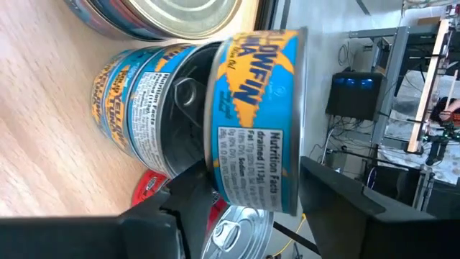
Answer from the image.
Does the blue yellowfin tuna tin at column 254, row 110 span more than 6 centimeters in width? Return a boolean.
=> False
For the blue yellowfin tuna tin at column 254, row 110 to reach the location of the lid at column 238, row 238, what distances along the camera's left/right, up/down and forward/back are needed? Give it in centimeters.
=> Left: 0.2 centimeters, down: 8.6 centimeters, forward: 8.7 centimeters
